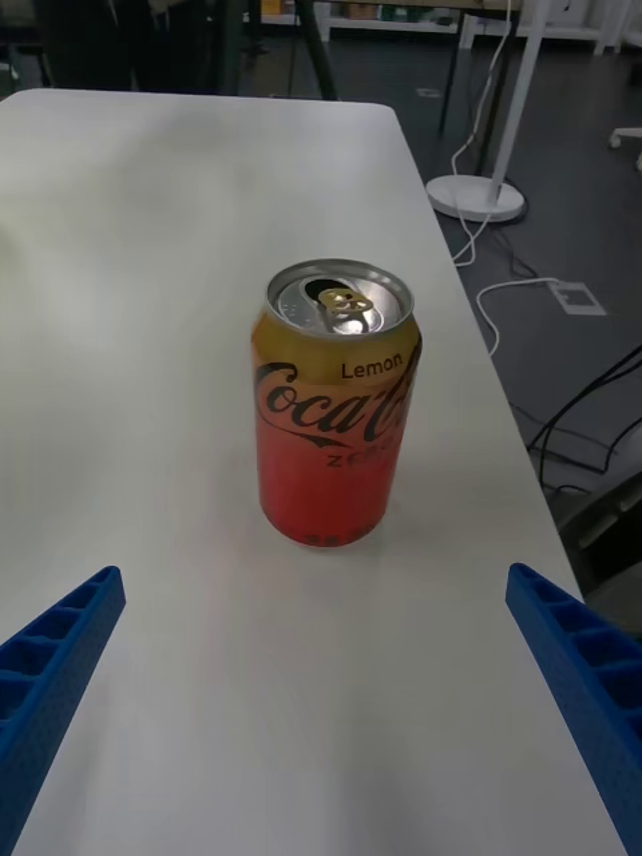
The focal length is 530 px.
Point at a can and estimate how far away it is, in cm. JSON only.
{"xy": [335, 367], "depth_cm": 17.9}
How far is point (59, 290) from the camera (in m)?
0.42
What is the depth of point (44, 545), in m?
0.25
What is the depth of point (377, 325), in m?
0.18
